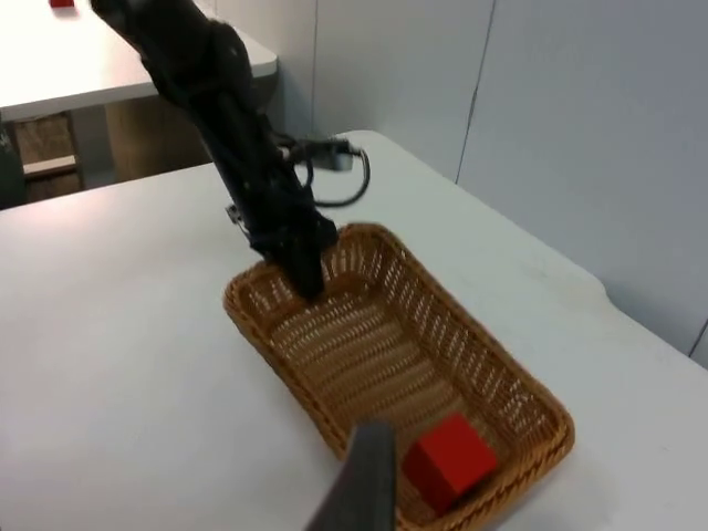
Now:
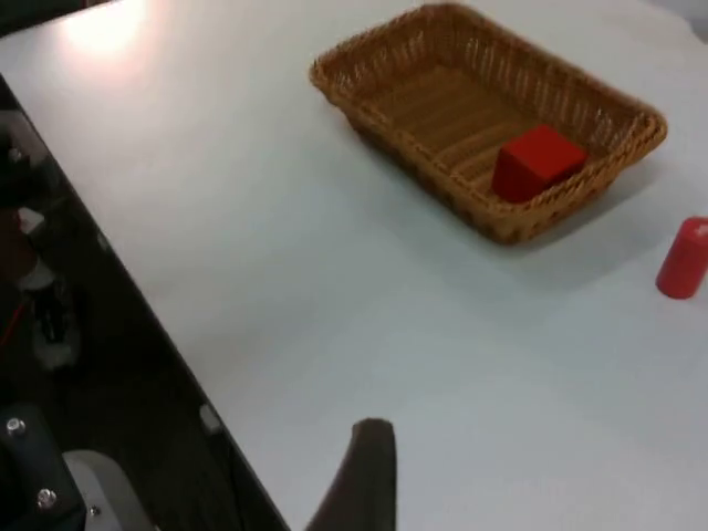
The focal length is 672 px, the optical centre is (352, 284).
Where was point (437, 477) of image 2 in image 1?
out of view
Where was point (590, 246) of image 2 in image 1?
out of view
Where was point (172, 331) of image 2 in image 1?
out of view
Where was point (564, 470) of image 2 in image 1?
out of view
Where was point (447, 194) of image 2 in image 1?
hidden
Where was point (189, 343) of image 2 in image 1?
out of view
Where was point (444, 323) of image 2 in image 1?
out of view
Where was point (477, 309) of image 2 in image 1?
out of view
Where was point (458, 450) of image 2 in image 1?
out of view
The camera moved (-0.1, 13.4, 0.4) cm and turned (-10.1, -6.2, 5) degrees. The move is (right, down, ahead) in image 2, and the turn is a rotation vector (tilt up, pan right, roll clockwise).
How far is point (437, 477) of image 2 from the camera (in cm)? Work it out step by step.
Match in image 1: out of view, so can't triangulate
Depth by eye ≈ 41.5 cm
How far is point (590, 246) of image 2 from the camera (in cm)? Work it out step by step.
Match in image 1: out of view, so can't triangulate
Depth by eye ≈ 54.7 cm
